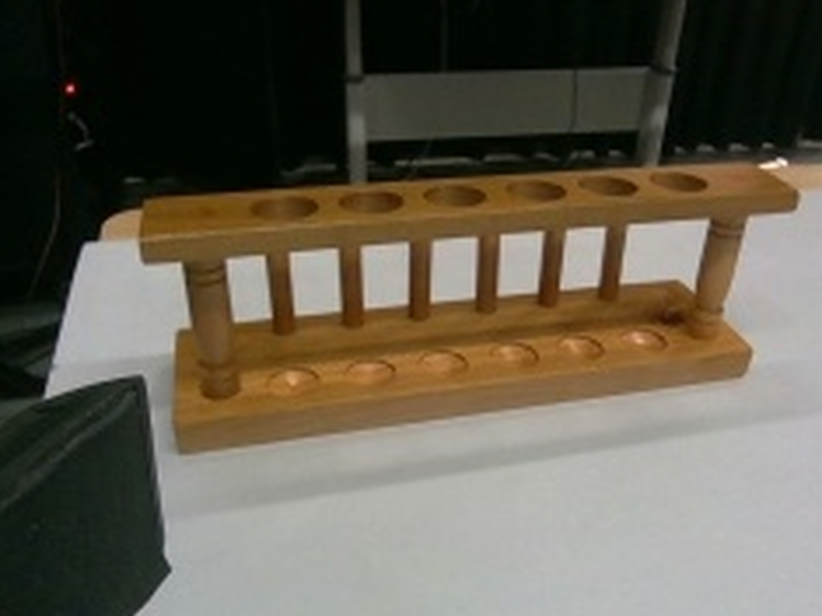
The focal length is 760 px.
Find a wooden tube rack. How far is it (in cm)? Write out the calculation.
Pixel: (292, 376)
Edges: (195, 323), (729, 287)
Apparent size = sqrt((729 - 195)**2 + (323 - 287)**2) = 535 px
Physical size ~ 21.5 cm
Depth = focal length * physical size / apparent size = 760 * 21.5 / 535 = 30.5 cm
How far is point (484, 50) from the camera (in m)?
2.003
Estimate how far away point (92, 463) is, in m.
0.076
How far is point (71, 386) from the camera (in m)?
0.313
